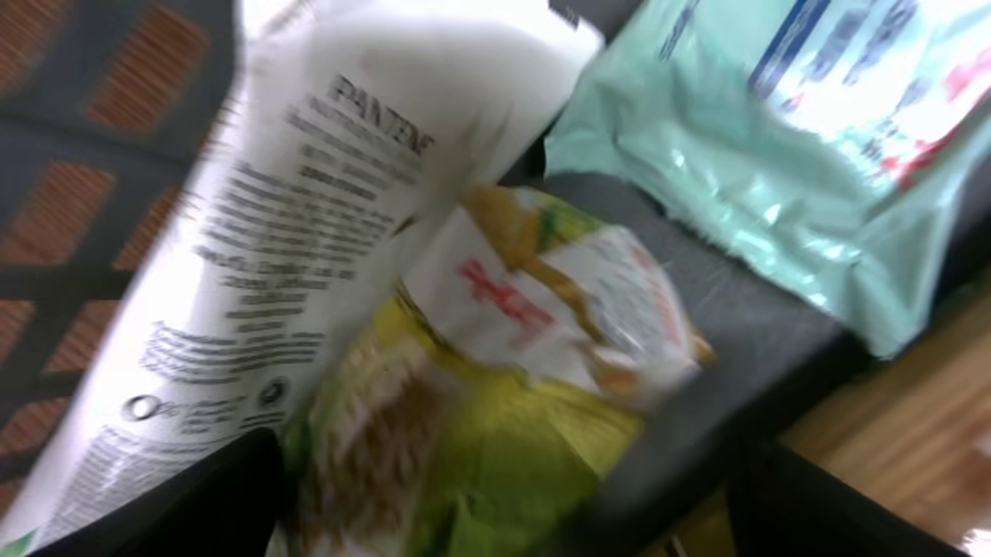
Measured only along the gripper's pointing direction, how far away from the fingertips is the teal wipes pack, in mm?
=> 24mm
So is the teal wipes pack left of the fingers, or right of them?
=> right
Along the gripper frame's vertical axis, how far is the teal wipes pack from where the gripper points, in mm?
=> up by 59mm
